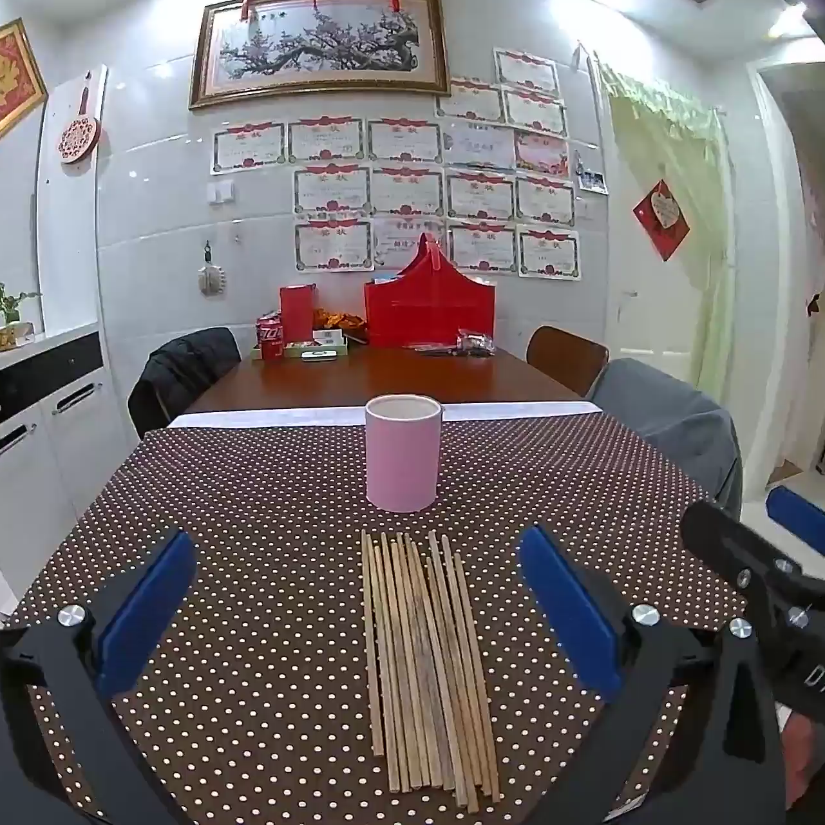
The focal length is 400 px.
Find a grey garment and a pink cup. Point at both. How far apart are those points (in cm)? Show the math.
Grey garment: at (673, 416), depth ≈ 56.9 cm
Pink cup: at (404, 425), depth ≈ 38.2 cm
Difference across the image ≈ 54.8 cm
Depth difference = 56.9 − 38.2 = 18.7 cm
Straight-line distance = √(difference across the image² + depth difference²) = √(54.8² + 18.7²) = 57.9 cm
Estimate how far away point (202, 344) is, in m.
1.03
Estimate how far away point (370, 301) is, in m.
1.20
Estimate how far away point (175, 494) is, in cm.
44.4
